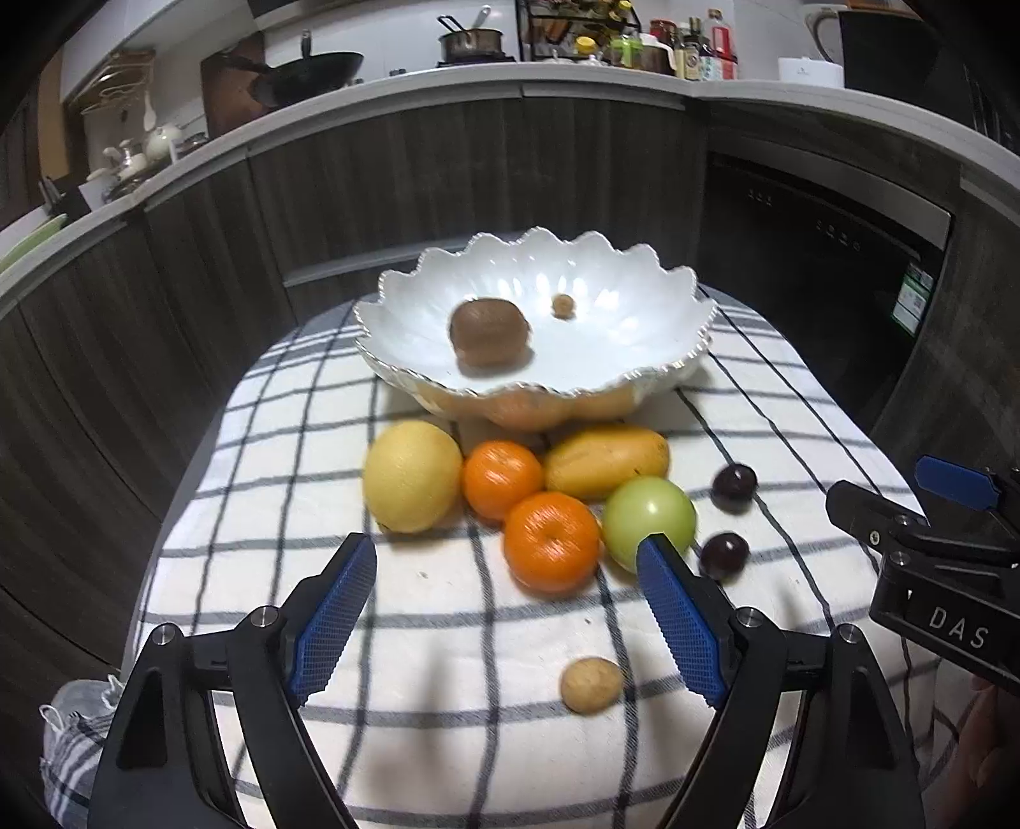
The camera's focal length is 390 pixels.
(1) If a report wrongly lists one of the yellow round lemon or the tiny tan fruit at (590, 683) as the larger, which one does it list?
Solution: the tiny tan fruit
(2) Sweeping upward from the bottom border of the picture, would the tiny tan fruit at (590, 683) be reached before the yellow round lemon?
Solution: yes
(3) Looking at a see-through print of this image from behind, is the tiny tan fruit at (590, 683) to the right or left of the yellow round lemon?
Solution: left
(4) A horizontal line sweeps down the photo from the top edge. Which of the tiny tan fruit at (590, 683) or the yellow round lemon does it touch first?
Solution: the yellow round lemon
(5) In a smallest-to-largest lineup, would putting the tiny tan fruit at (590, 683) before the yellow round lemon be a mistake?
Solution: no
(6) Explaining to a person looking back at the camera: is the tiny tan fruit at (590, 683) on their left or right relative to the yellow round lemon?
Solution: left
